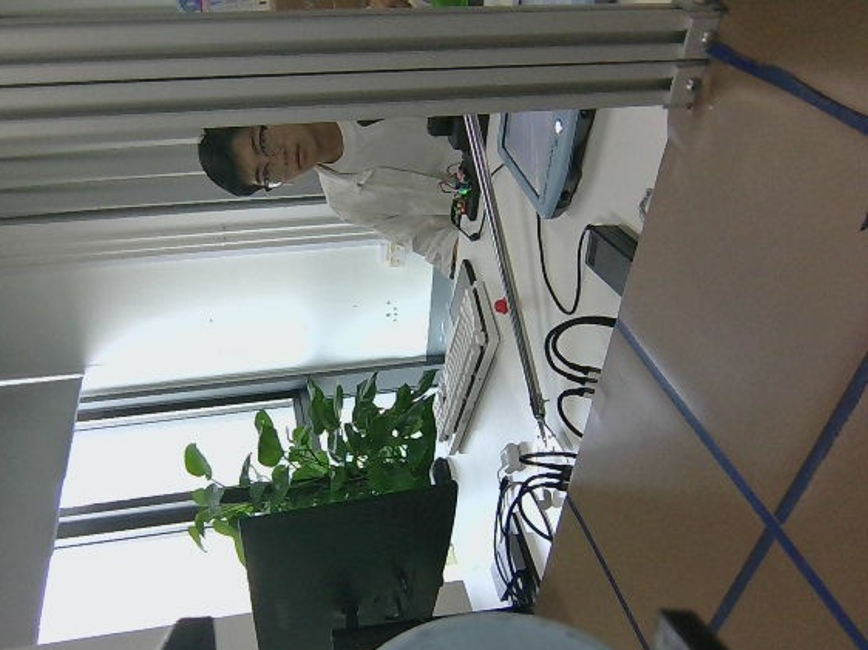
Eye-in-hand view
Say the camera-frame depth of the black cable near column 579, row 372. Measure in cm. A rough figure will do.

85

